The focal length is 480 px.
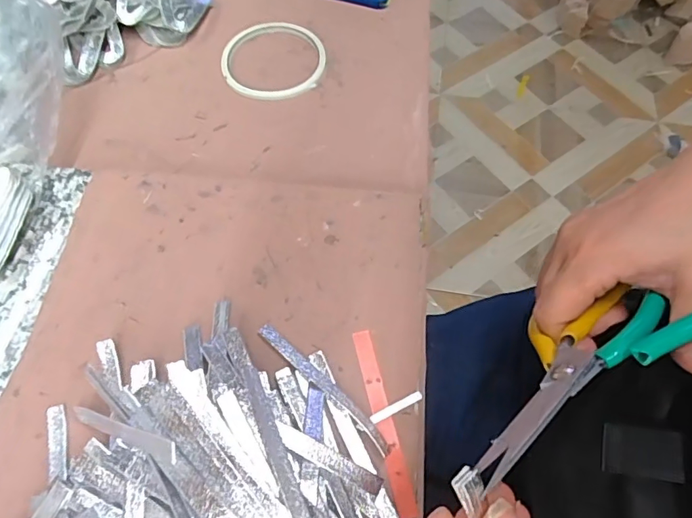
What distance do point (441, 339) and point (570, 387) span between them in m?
0.216

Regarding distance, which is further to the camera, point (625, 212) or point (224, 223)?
point (224, 223)

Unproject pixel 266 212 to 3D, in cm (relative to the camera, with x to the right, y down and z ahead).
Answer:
(-5.3, -3.1, 32.2)

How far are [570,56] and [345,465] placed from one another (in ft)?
5.086

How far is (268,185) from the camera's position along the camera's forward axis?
332 millimetres

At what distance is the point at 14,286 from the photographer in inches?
11.64

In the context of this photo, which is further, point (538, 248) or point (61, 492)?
point (538, 248)

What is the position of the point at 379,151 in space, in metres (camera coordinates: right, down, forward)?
(0.027, -0.086, 0.381)

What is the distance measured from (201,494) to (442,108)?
1.294 meters

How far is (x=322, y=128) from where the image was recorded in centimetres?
39.0

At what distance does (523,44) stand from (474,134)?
405 mm

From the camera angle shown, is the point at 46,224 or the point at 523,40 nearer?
the point at 46,224

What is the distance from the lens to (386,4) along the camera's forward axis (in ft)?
1.492

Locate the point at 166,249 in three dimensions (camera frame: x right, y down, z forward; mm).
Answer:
(-116, -6, 309)

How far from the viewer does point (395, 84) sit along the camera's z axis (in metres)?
0.415

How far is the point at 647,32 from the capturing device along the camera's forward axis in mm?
1494

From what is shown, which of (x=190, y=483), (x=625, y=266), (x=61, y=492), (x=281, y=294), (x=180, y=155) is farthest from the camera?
(x=180, y=155)

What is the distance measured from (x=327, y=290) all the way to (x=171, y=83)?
0.804 ft

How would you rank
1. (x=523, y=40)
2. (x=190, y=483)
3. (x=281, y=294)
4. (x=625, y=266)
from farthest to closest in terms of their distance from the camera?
(x=523, y=40), (x=281, y=294), (x=625, y=266), (x=190, y=483)

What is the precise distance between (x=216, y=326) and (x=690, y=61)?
1686 millimetres

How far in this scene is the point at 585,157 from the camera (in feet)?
4.224

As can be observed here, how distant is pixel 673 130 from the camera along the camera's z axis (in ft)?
4.338

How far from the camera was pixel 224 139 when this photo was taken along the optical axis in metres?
0.383
